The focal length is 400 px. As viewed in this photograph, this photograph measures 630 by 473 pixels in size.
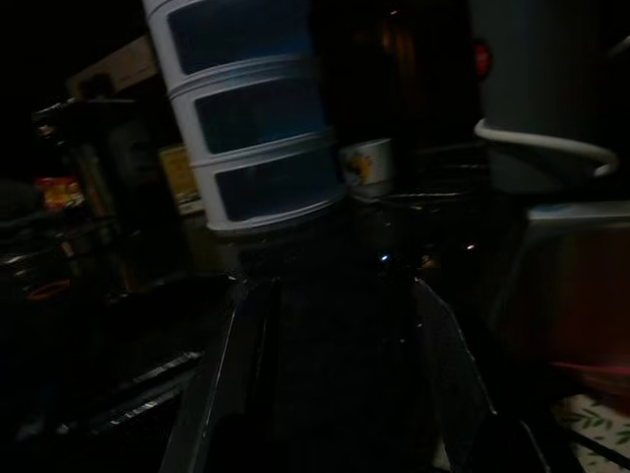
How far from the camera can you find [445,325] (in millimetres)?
89

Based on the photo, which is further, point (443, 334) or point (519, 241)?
point (519, 241)

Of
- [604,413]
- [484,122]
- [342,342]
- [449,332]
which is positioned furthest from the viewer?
[484,122]

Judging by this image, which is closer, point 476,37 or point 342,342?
point 342,342

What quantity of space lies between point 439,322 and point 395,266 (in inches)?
9.82

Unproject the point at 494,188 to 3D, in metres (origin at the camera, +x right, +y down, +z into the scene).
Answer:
(0.220, -0.047, 0.497)

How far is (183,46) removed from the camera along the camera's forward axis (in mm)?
515

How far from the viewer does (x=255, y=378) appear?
69 millimetres

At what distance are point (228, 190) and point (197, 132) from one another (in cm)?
8.8

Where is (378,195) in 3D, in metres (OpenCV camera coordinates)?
(0.092, -0.047, 0.604)

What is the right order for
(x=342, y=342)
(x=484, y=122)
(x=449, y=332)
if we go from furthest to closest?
(x=484, y=122) > (x=342, y=342) > (x=449, y=332)

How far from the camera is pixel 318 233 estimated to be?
0.50 meters

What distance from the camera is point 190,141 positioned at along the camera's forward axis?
1.827 feet

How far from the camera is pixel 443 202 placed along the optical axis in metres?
0.51

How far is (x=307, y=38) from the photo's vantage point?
605 millimetres

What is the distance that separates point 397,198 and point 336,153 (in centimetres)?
12.8

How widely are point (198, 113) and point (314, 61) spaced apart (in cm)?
17.1

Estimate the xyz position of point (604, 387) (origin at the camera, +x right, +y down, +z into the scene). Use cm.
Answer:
(25.1, 14.1, 35.0)

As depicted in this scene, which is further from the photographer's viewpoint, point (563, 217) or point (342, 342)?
point (563, 217)

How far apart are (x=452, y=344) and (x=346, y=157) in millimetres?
539

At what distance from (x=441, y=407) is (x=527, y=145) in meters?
0.41

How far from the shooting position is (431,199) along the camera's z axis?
0.54 meters

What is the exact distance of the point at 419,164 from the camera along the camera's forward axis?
627 millimetres
